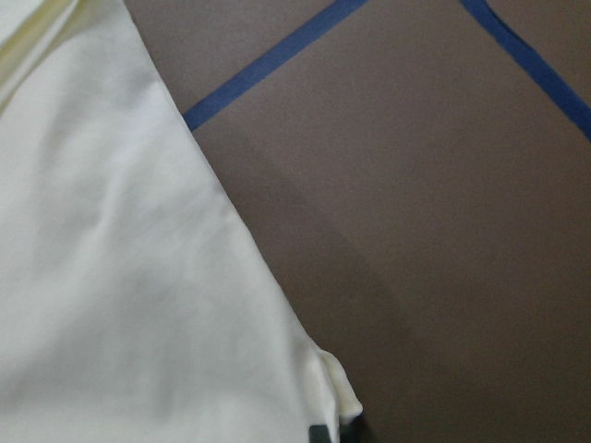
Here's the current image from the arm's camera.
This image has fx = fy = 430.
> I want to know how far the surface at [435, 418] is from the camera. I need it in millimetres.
190 mm or so.
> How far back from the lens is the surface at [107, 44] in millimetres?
The surface at [107, 44] sits about 232 mm away.
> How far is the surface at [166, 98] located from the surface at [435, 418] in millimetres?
Around 203 mm, point to point.
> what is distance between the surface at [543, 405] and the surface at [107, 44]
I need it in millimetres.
About 278 mm, straight-line.
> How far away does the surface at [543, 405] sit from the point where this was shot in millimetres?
Around 185 mm.
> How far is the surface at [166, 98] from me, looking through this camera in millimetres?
About 223 mm.
